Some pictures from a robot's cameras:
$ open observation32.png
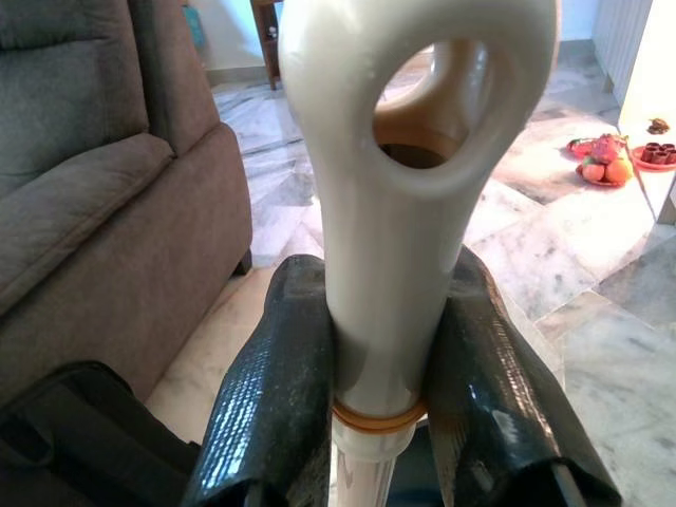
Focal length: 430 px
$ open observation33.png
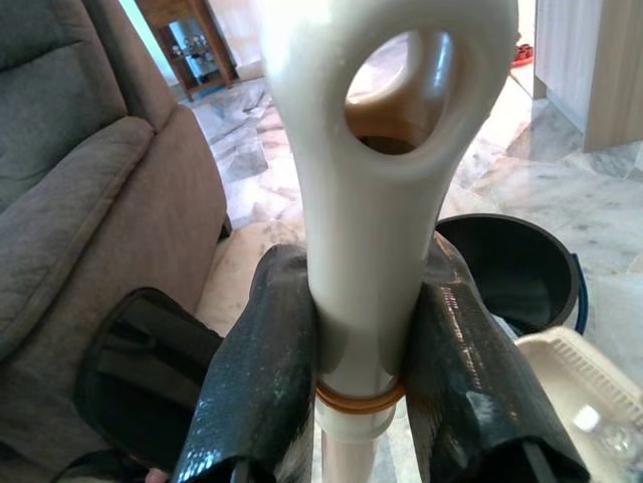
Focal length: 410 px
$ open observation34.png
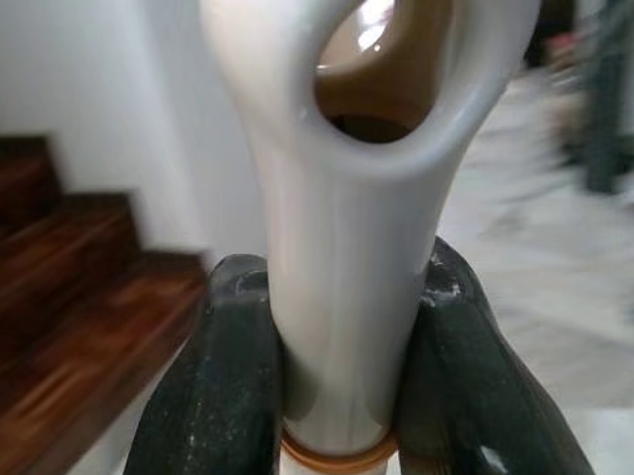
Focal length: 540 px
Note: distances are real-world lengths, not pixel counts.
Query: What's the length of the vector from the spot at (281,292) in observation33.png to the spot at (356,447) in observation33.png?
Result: 70 millimeters
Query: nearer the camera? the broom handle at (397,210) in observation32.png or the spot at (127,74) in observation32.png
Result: The broom handle at (397,210) in observation32.png
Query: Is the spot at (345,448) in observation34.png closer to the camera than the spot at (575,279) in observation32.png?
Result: Yes
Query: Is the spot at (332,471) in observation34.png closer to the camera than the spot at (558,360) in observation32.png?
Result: Yes
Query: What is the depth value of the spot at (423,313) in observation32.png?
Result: 69 millimeters
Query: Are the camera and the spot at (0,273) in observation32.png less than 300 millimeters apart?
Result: No
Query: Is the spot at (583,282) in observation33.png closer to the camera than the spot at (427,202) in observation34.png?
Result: No
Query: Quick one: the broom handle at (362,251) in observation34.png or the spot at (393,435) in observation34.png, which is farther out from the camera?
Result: The spot at (393,435) in observation34.png
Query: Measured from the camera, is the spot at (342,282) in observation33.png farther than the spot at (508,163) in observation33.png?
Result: No
